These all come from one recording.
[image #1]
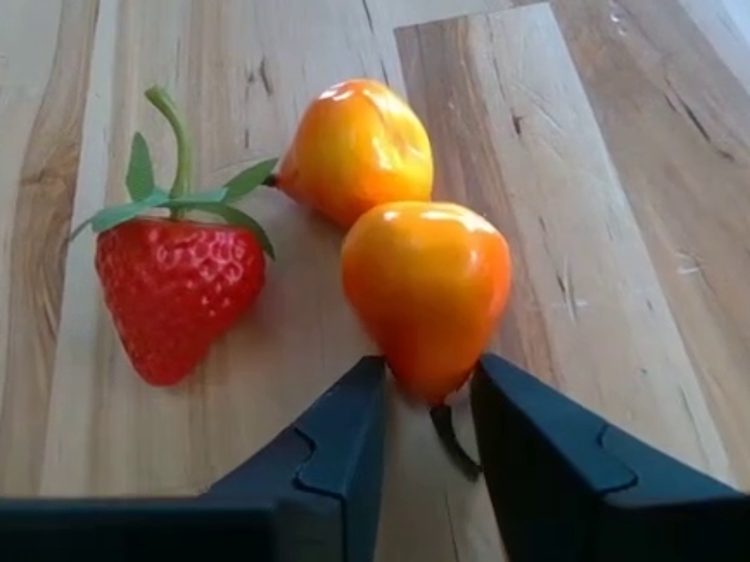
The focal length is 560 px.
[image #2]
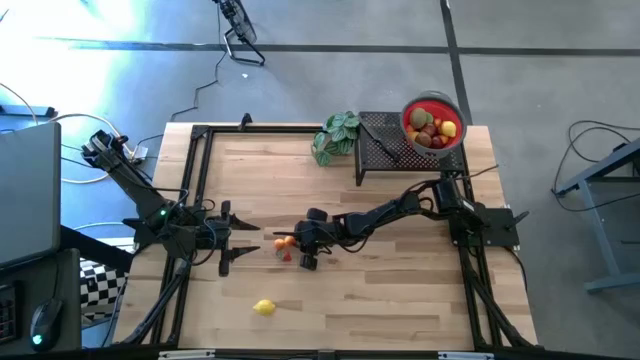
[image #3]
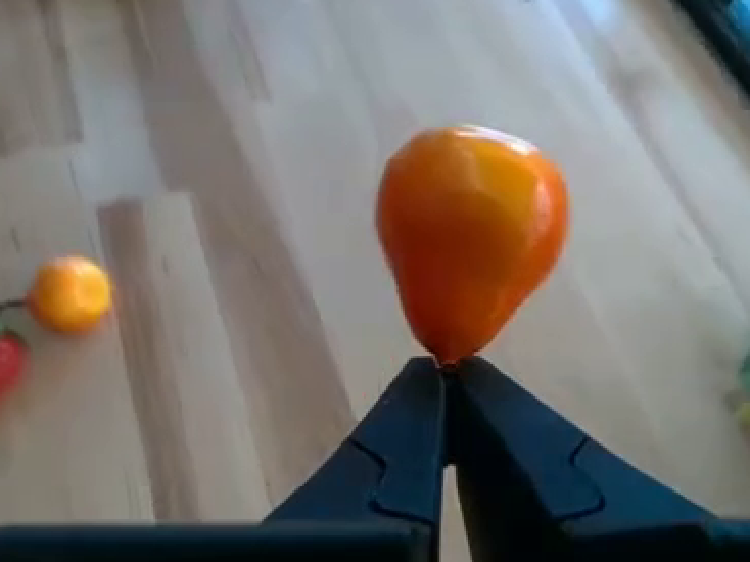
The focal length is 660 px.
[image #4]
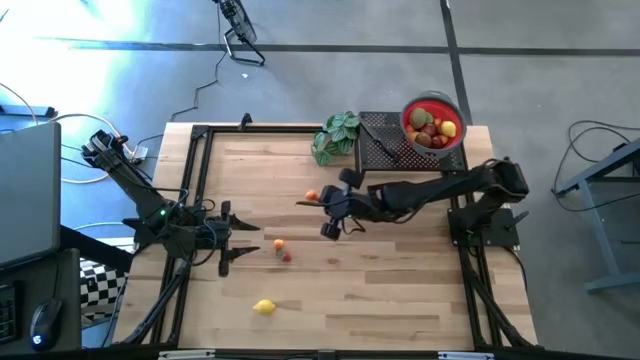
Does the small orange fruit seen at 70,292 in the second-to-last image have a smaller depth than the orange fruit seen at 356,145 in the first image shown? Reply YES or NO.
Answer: NO
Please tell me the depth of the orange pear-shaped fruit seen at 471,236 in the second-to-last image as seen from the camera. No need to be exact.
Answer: around 10 centimeters
